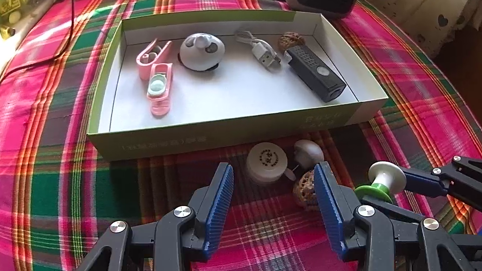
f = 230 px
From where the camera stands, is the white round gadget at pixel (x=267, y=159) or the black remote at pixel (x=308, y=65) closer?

white round gadget

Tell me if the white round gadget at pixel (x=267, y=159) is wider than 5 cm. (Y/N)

N

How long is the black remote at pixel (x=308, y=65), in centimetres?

6.8

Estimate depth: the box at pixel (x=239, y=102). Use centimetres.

19.2

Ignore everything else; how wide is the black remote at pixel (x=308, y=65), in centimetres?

2.7

